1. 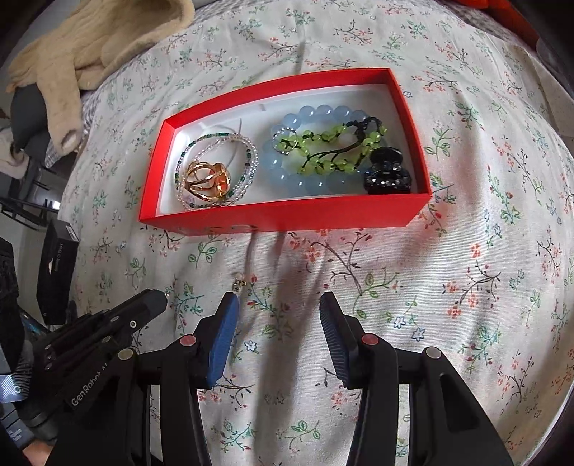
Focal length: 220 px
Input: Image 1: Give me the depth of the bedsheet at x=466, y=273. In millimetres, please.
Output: 111 millimeters
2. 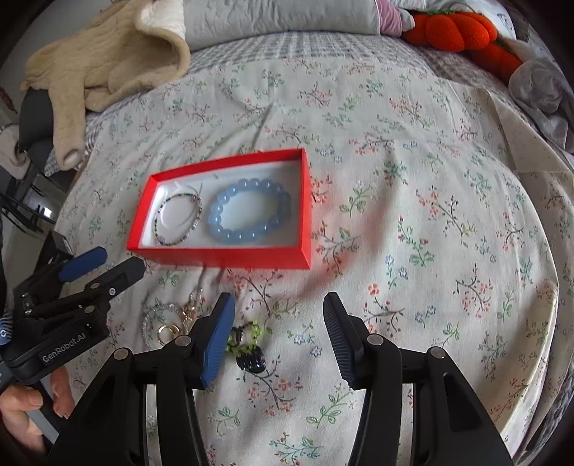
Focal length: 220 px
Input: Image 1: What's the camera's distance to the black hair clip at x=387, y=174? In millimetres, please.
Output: 90 millimeters
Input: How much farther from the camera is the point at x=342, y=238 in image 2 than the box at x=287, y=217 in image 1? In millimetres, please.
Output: 79 millimeters
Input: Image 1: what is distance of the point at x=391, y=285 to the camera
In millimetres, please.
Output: 125 millimeters
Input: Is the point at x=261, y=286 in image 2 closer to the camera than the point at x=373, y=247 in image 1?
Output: No
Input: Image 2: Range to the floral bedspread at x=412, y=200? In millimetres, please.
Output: 199 millimeters
